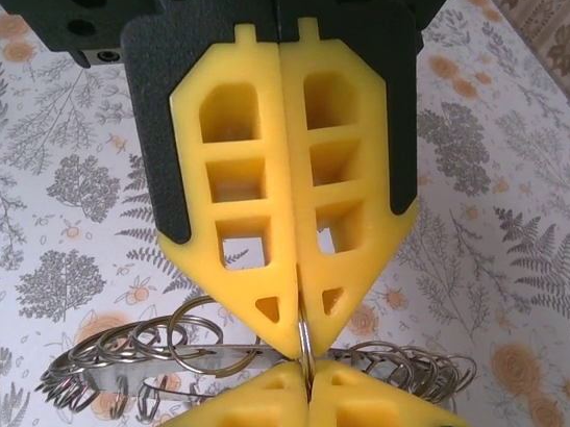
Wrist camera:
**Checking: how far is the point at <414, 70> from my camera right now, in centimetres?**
7.9 cm

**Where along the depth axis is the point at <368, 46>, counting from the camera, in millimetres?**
76 mm

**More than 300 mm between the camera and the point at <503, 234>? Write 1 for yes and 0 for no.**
1

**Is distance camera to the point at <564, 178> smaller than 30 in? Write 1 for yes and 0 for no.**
1

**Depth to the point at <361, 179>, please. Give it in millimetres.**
81 mm

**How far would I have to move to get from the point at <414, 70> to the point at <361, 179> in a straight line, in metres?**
0.023 m

